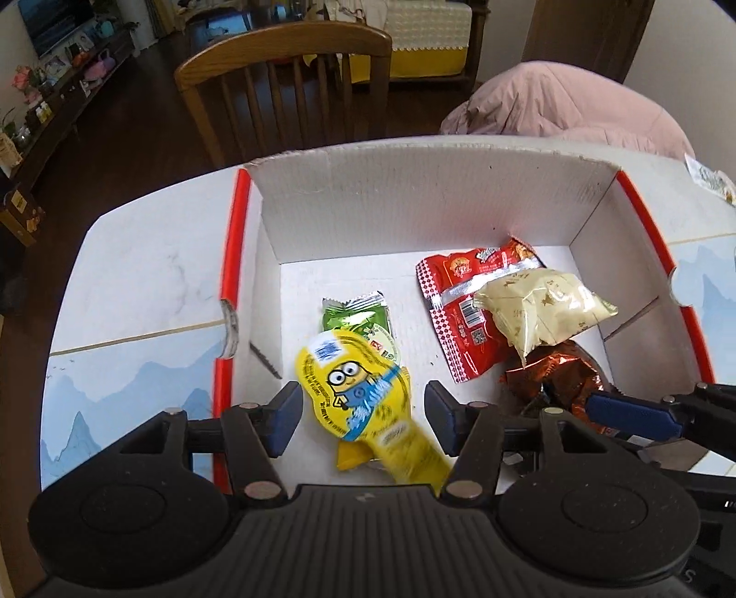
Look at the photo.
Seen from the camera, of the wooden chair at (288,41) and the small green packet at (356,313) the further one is the wooden chair.
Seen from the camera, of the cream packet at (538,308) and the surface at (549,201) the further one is the surface at (549,201).
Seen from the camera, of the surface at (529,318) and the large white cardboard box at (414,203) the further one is the large white cardboard box at (414,203).
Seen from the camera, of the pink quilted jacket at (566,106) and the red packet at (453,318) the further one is the pink quilted jacket.
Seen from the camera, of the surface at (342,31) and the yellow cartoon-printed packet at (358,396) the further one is the surface at (342,31).
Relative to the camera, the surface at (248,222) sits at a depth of 18 centimetres.
